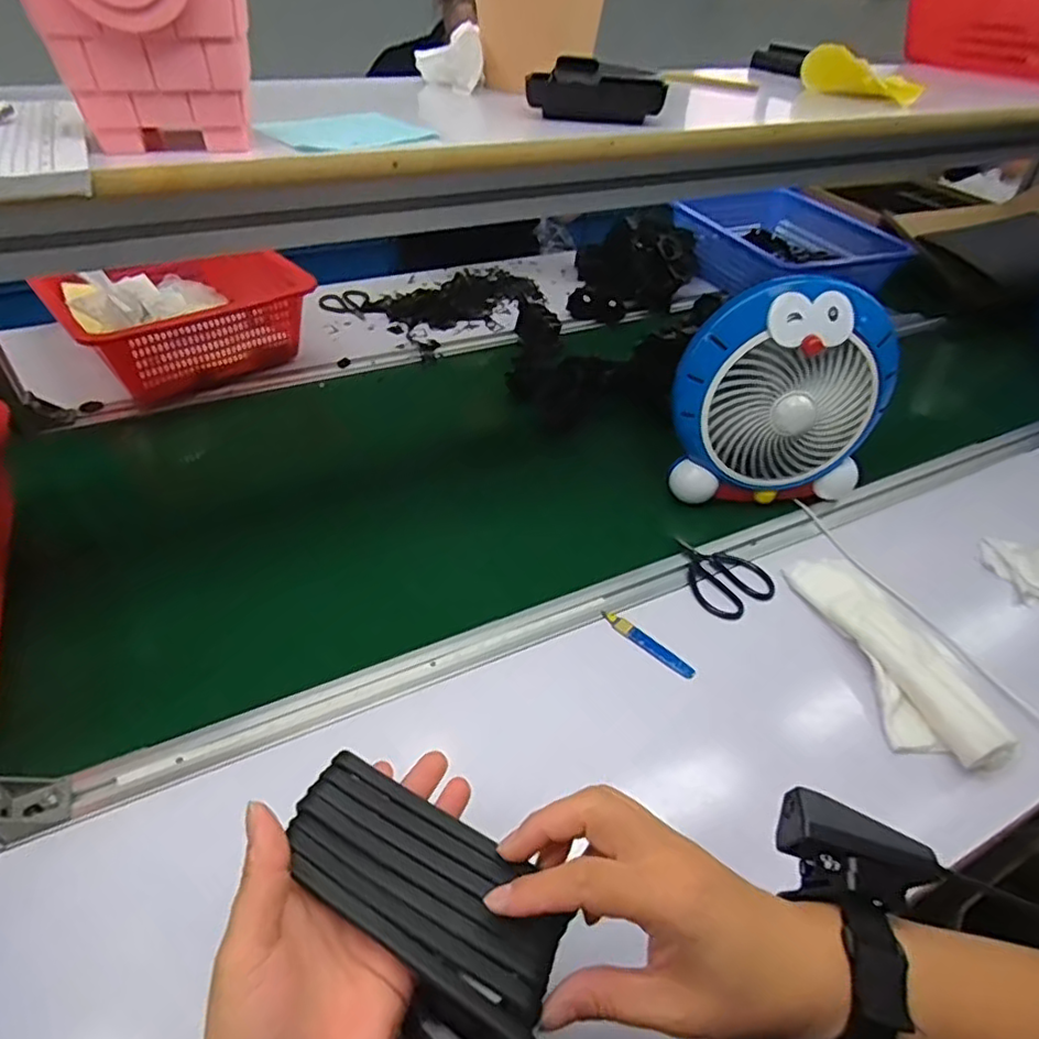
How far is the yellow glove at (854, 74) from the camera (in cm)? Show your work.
Endpoints: (800, 67), (924, 86)
Actual size: about 12.9 cm
Apparent size = sqrt((924 - 800)^2 + (86 - 67)^2) = 125 px
Focal length: about 640 px
Depth = focal length * actual size / apparent size = 640 * 12.9 / 125 = 66.0 cm
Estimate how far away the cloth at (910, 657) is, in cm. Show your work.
Endpoints: (811, 561), (974, 769)
Actual size: about 24.0 cm
Apparent size = sqrt((974 - 811)^2 + (769 - 561)^2) = 264 px
Depth = focal length * actual size / apparent size = 640 * 24.0 / 264 = 58.2 cm
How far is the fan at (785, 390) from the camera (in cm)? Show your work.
Endpoints: (671, 390), (894, 390)
Actual size: about 24.6 cm
Apparent size = 894 - 671 = 223 px
Depth = focal length * actual size / apparent size = 640 * 24.6 / 223 = 70.6 cm
